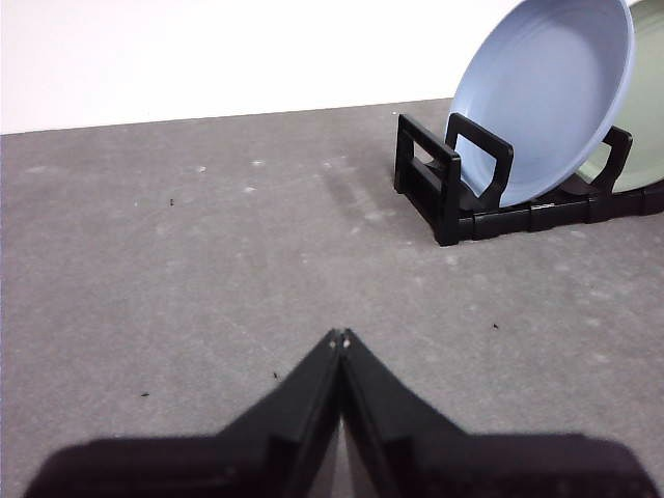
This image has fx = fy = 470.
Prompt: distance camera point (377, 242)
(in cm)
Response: About 40.0 centimetres from the camera.

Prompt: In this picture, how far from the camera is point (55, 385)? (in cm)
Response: The camera is 26.9 centimetres from point (55, 385).

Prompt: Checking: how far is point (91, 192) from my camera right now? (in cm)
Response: It's 48.1 centimetres away.

